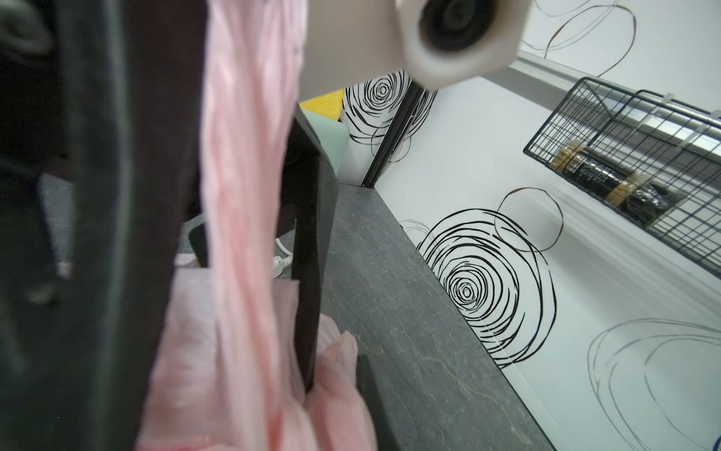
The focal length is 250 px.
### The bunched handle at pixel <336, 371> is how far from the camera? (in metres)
I'd estimate 0.083 m.

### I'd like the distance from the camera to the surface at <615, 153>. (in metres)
Looks like 0.372 m.

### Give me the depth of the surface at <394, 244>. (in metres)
Roughly 0.615 m.

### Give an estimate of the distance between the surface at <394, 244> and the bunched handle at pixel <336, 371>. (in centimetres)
Close to 54.2 cm.

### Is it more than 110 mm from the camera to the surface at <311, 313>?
no

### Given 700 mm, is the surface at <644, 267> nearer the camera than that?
yes

